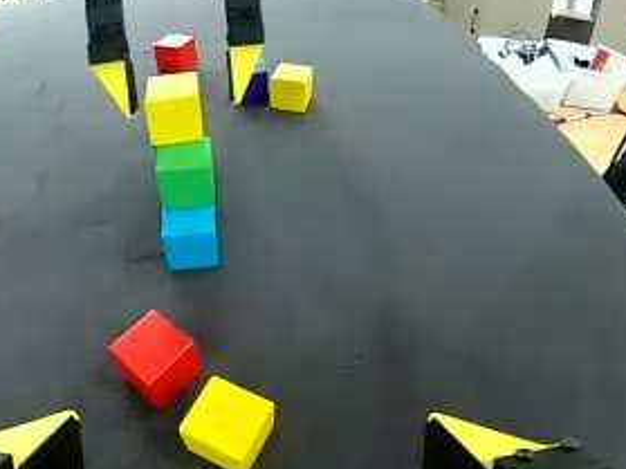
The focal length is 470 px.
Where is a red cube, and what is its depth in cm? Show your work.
Position in the image: (153, 357)
Opposite edges: (127, 327), (188, 387)
Size in the image = √((188 - 127)² + (387 - 327)²) = 86 px
Actual size ≈ 4.2 cm
Distance from the camera = focal length · actual size / size in the image = 470 · 4.2 / 86 = 23.0 cm
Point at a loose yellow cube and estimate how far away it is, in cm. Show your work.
Position in the image: (229, 422)
Opposite edges: (192, 405), (263, 444)
Size in the image = √((263 - 192)² + (444 - 405)²) = 81 px
Actual size ≈ 3.5 cm
Distance from the camera = focal length · actual size / size in the image = 470 · 3.5 / 81 = 20.3 cm
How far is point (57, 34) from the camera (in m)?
0.558
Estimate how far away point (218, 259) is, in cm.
28.7
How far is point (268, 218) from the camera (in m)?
0.309
